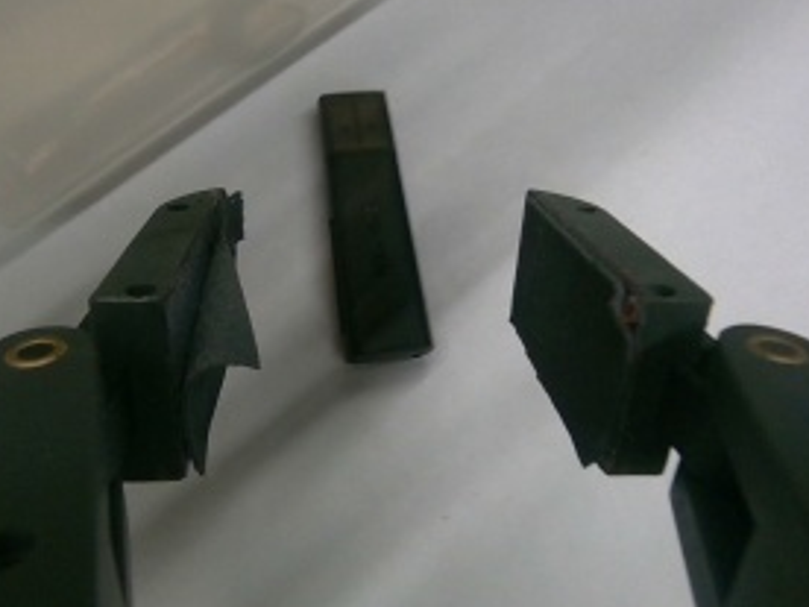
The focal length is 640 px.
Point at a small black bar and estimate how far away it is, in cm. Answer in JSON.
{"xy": [376, 230], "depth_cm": 13.6}
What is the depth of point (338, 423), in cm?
13.2
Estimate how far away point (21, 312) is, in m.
0.132
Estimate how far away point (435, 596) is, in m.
0.124
